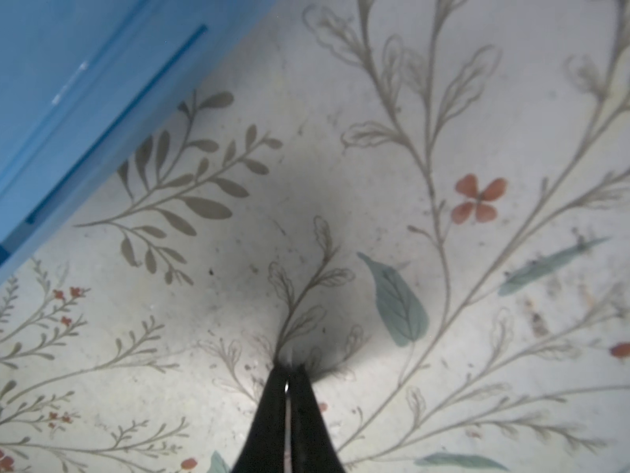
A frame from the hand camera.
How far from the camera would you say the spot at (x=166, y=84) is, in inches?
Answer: Around 2.2 inches
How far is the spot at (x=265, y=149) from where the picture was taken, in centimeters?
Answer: Around 7.0 centimeters
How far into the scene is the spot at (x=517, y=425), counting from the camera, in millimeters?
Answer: Around 103 millimeters
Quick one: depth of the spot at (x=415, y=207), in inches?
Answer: Around 3.0 inches
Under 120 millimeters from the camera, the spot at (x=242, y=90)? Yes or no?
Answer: Yes
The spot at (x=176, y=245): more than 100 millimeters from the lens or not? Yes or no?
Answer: No
